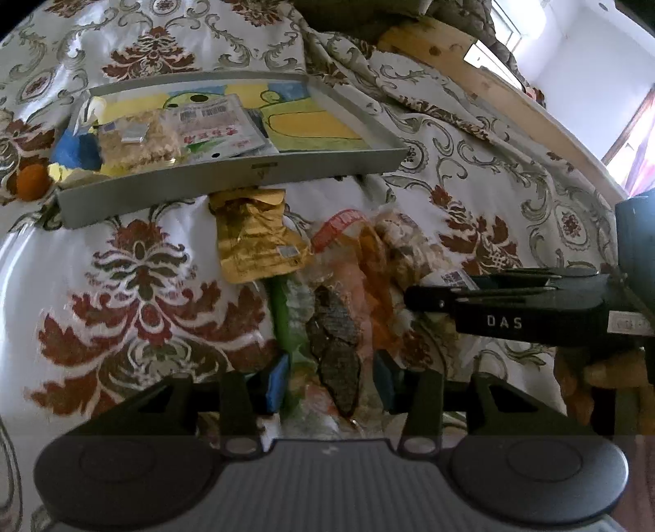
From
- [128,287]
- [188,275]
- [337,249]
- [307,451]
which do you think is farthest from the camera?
[337,249]

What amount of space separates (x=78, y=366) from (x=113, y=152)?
0.606 feet

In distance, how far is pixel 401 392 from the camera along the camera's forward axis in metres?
0.096

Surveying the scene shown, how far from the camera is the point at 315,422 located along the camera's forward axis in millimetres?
164

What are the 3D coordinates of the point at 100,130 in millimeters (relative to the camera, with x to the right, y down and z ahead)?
(-231, -153, 208)

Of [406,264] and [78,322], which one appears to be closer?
[78,322]

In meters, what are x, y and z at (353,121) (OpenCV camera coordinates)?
(0.031, -0.225, 0.377)

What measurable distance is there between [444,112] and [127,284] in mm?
499

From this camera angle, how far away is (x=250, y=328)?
18.8 centimetres

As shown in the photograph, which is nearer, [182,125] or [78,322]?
[78,322]

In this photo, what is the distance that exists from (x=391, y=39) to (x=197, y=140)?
2.086 ft

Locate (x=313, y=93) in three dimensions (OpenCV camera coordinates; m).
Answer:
(-0.029, -0.306, 0.420)

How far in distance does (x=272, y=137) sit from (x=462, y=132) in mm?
304

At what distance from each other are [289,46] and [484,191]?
1.552ft

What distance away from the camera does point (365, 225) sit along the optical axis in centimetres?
23.4

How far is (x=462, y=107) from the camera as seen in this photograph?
0.471m

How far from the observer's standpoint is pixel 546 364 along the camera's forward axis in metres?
0.236

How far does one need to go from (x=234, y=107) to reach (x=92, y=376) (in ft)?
1.051

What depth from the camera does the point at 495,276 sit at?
0.729 ft

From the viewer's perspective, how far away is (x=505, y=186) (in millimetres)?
380

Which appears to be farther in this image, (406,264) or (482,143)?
(482,143)

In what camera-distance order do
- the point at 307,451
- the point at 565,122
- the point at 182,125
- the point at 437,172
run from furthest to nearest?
1. the point at 565,122
2. the point at 437,172
3. the point at 182,125
4. the point at 307,451

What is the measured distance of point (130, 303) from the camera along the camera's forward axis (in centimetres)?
15.8
